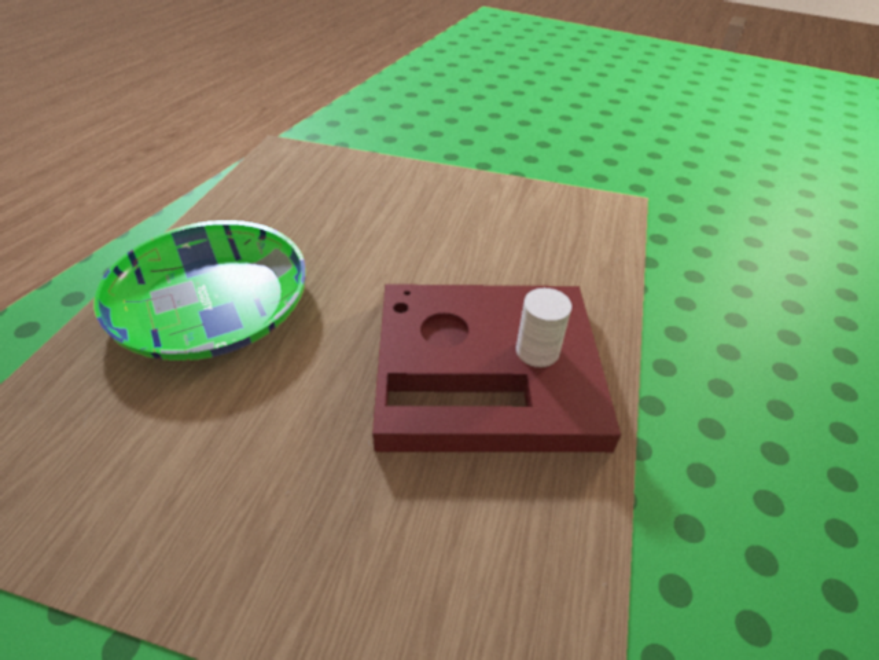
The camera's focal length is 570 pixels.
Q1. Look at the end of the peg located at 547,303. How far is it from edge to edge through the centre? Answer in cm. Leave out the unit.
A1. 2.9

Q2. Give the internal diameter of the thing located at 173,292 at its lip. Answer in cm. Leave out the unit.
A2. 14.4

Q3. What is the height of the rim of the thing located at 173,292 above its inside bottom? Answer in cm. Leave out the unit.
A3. 2.1

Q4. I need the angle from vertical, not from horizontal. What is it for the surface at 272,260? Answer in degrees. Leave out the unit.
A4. 63

